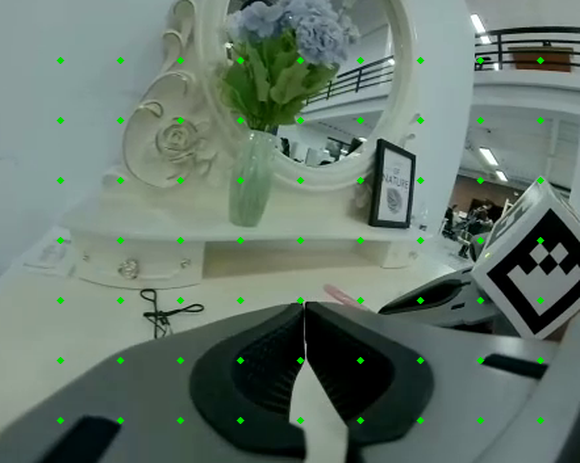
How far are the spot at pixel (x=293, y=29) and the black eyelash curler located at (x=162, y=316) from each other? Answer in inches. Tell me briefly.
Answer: Estimated: 12.8 in.
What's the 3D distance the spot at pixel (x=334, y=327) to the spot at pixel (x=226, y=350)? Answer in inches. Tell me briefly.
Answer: Around 1.8 in, point to point.
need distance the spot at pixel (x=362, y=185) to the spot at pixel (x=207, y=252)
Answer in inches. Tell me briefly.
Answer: roughly 14.9 in
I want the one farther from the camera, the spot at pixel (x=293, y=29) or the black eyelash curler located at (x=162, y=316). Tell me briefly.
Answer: That's the black eyelash curler located at (x=162, y=316).
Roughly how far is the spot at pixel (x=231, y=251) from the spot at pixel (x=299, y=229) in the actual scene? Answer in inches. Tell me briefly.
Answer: My estimate is 5.9 in.
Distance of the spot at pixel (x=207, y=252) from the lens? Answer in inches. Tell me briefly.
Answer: I'd estimate 13.8 in.
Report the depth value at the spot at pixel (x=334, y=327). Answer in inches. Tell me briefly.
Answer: 3.3 in.
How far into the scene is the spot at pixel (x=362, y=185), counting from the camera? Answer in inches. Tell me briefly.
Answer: It's roughly 18.1 in from the lens.
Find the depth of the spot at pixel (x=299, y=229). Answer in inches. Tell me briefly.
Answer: Around 12.4 in.
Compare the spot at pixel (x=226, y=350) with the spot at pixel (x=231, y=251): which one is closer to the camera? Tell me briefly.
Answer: Going with the spot at pixel (x=226, y=350).
